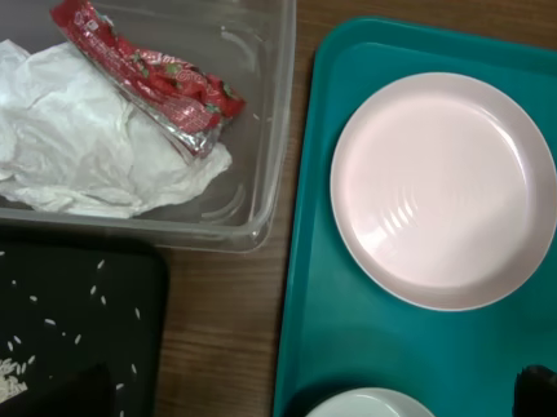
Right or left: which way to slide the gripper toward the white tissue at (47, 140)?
Left
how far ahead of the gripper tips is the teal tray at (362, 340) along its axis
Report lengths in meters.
0.185 m
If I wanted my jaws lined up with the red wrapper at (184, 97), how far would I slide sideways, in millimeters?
90 mm left
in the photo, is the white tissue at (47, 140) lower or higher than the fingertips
Higher
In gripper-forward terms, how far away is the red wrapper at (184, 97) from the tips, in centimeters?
22.7 cm
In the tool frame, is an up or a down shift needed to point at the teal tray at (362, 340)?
Down
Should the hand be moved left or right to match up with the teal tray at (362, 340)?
Right
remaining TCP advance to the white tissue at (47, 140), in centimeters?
20.6 cm
